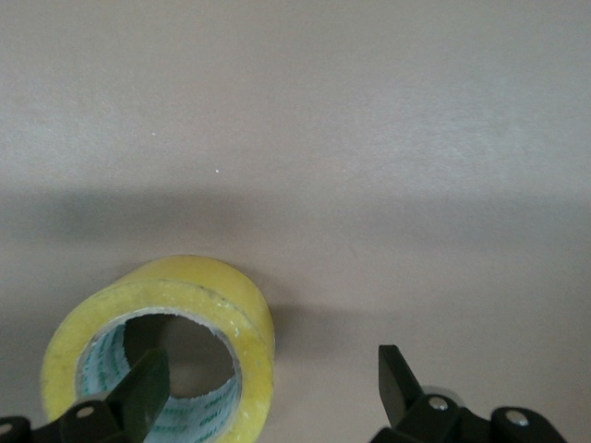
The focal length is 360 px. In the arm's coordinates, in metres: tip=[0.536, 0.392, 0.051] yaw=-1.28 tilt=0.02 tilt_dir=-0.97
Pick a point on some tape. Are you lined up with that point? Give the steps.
Tape: pixel (201, 290)
Going straight down, the gripper lands at: (274, 349)
Error right in the picture ≈ -0.030 m
Error up in the picture ≈ 0.032 m
Picture right, in the arm's axes = (cos(yaw), sin(yaw)) = (cos(-1.28), sin(-1.28)) = (0.287, -0.958)
Picture up, in the arm's axes = (-sin(yaw), cos(yaw)) = (0.958, 0.287)
Move = error right · picture right + error up · picture up = -0.030 · (0.287, -0.958) + 0.032 · (0.958, 0.287) = (0.022, 0.038) m
Target = tip + move = (0.536, 0.392) + (0.022, 0.038) = (0.558, 0.430) m
Length of the move = √(0.022² + 0.038²) = 0.044 m
Lined up (within 0.02 m)? 0.044 ≥ 0.02, so no
